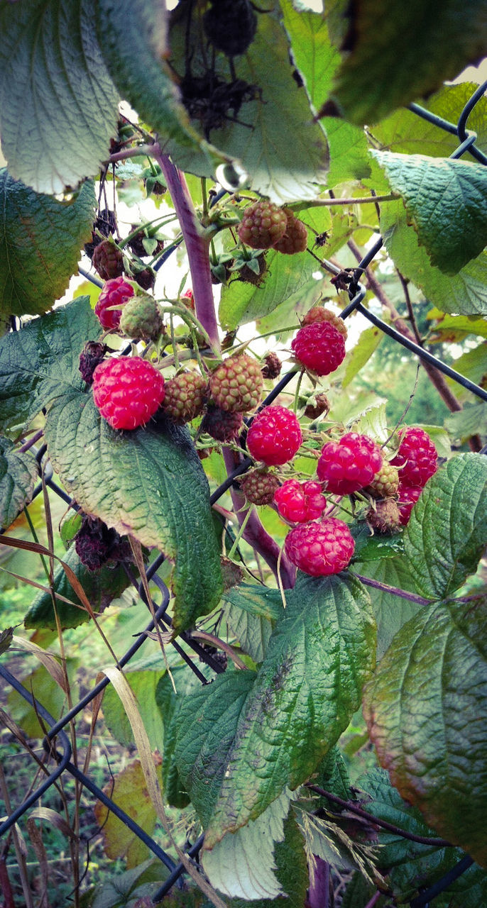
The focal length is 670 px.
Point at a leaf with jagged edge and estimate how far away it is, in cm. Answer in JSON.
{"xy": [298, 698], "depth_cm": 18.4}
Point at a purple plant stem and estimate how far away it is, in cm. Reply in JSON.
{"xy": [192, 245], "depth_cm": 20.4}
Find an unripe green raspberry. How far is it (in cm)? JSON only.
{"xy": [237, 384], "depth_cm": 18.7}
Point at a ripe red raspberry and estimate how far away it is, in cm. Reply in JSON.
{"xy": [127, 391], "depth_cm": 18.1}
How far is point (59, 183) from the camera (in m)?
0.156
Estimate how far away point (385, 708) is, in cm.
17.1
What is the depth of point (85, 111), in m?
0.161
